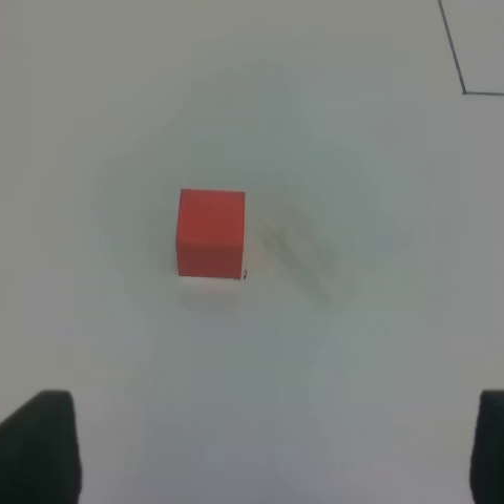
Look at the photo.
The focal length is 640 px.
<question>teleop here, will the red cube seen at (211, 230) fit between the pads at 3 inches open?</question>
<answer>yes</answer>
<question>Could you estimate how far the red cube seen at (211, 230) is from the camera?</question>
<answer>around 36 centimetres</answer>
